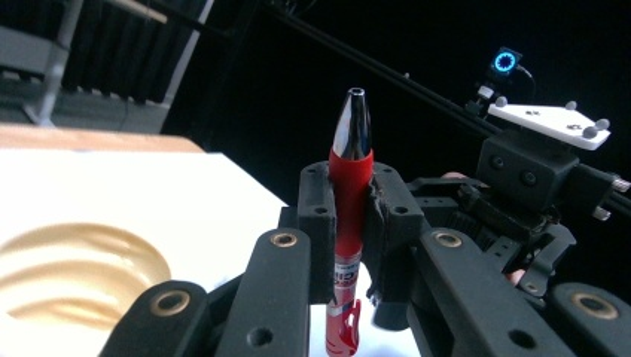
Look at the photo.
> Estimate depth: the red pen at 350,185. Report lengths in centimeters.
about 9 centimeters
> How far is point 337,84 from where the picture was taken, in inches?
about 50 inches
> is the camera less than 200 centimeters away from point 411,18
yep
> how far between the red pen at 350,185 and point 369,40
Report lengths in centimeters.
about 127 centimeters
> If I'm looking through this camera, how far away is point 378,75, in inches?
about 47 inches
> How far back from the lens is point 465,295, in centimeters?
about 5 centimeters
